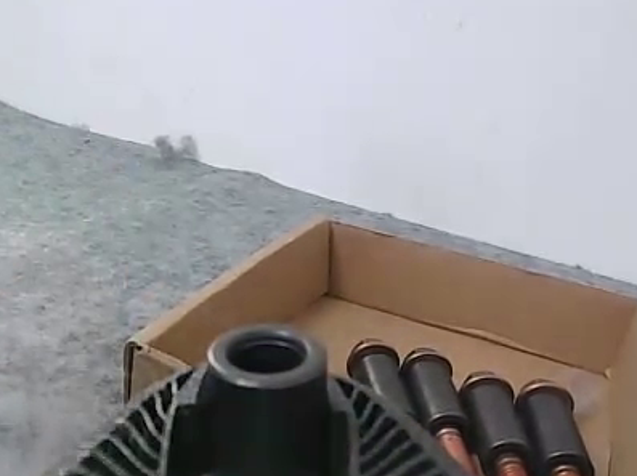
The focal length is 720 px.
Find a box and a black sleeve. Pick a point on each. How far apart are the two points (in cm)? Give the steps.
Box: at (496, 316), depth ≈ 33.4 cm
Black sleeve: at (263, 436), depth ≈ 10.9 cm
Offset in the image plane ≈ 9.3 cm
Depth offset = 33.4 - 10.9 = 22.5 cm
Straight-line distance = √(offset in the image plane² + depth offset²) = √(9.3² + 22.5²) = 24.3 cm
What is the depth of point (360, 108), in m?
0.493
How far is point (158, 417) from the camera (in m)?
0.108
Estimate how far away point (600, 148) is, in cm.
42.8
